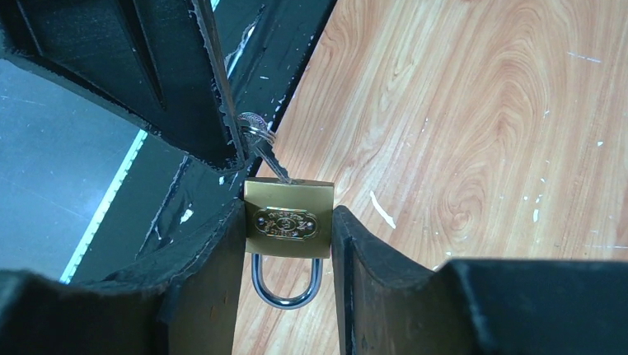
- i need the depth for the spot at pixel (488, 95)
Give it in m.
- Maybe 0.283 m.
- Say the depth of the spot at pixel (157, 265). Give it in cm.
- About 8.3 cm from the camera.
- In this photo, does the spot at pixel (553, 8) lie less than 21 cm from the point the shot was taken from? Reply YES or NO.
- NO
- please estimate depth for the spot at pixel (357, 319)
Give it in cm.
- It's 6.7 cm away.
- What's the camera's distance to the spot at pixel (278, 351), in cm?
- About 26.6 cm from the camera.
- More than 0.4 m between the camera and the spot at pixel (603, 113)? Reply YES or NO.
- NO
